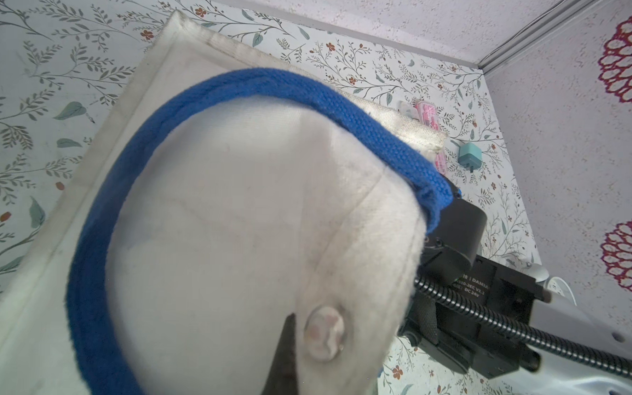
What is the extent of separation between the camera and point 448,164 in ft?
1.683

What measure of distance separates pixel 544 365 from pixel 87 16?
56.1 cm

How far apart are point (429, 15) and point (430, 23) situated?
0.023 metres

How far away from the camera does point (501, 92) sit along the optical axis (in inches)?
27.69

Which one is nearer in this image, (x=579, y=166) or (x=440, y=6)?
(x=440, y=6)

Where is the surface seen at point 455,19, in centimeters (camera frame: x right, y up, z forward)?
(32.0, 38.4, 55.0)

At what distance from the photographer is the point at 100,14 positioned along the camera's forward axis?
0.971 ft

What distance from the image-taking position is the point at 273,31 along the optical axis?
1.313ft

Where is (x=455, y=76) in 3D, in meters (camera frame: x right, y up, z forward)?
(0.343, 0.282, 0.594)

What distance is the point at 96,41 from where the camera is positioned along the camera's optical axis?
0.289 metres

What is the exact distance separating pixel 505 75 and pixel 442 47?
9.08 inches

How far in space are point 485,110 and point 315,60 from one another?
47.4 centimetres

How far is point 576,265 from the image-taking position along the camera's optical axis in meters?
0.593

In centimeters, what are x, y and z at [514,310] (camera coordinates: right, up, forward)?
(14.0, -7.5, 17.5)

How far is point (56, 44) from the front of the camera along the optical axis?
27.0cm

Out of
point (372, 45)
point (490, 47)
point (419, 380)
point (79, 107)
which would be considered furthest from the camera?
point (490, 47)

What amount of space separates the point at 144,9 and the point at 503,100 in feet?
2.855

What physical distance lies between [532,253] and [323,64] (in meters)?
0.613

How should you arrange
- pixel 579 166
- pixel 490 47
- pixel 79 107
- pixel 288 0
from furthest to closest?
1. pixel 490 47
2. pixel 579 166
3. pixel 288 0
4. pixel 79 107

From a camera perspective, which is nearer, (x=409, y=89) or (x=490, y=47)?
(x=409, y=89)

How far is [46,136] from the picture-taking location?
0.822 feet

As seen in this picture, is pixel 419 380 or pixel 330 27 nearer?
pixel 419 380

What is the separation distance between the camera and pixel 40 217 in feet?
0.776
